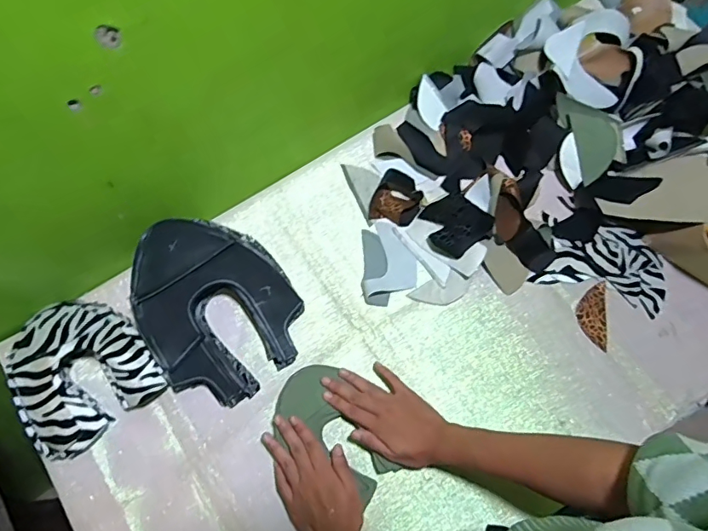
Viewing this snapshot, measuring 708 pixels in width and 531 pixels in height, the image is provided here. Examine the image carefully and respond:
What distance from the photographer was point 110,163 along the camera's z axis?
22.20 inches

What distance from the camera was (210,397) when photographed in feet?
2.204

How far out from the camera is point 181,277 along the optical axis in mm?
634

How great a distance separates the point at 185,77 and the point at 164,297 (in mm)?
264

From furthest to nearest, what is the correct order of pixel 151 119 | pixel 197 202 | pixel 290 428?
pixel 197 202, pixel 290 428, pixel 151 119

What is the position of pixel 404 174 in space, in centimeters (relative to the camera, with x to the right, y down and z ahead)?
(8.1, -14.2, 77.0)

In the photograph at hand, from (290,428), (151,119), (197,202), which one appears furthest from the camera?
(197,202)

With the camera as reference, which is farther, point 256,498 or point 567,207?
point 567,207

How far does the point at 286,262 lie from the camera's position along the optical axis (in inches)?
28.58

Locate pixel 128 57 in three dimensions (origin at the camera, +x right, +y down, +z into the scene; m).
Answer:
(-0.211, -0.195, 0.475)

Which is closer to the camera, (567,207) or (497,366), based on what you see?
(497,366)

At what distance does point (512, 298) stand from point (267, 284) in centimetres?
34.7

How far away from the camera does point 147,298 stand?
2.049 feet

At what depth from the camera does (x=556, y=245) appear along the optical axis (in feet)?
2.339

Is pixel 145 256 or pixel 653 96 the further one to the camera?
pixel 653 96

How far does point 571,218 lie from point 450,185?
0.188 m

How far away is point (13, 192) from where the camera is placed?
52.4 centimetres

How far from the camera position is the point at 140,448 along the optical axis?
25.52 inches

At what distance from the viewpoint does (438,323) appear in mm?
683

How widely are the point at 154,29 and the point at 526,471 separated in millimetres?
557

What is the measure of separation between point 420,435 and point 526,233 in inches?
12.80

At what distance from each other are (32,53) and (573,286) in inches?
26.53

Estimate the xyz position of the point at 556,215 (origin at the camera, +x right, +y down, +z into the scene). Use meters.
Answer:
(0.309, -0.076, 0.732)
